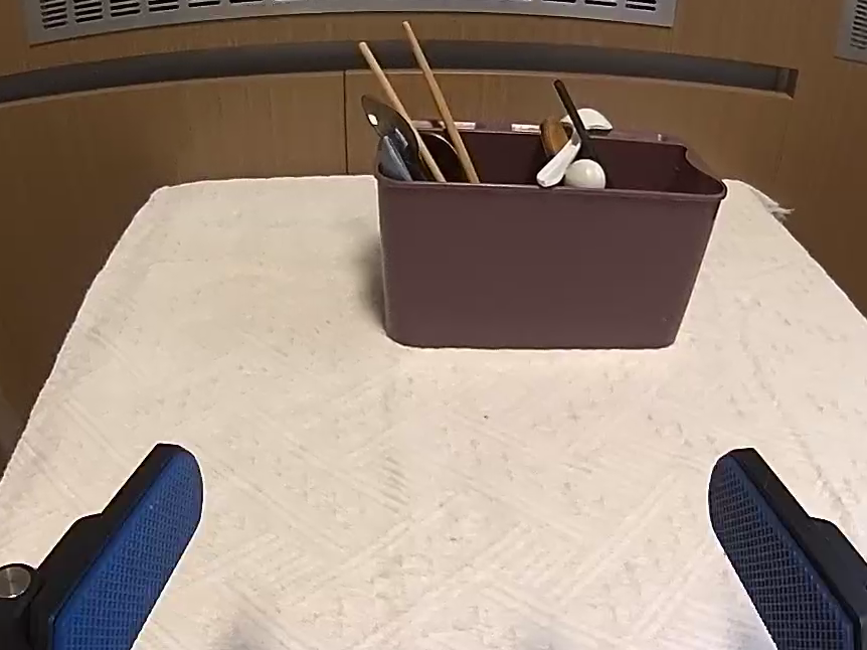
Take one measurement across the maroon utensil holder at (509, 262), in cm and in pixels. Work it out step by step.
Real size ≈ 17.8 cm
Opposite edges: (380, 237), (707, 242)
Size in pixels = √((707 − 380)² + (242 − 237)²) = 327 px
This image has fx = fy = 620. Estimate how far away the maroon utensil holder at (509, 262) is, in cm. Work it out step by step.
Depth = focal length × real size / size in pixels = 620 × 17.8 / 327 = 33.7 cm
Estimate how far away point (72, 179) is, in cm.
52.8
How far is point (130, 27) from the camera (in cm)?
46.0
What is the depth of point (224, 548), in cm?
23.6
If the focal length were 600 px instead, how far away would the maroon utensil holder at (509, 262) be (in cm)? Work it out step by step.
Depth = focal length × real size / size in pixels = 600 × 17.8 / 327 = 32.7 cm
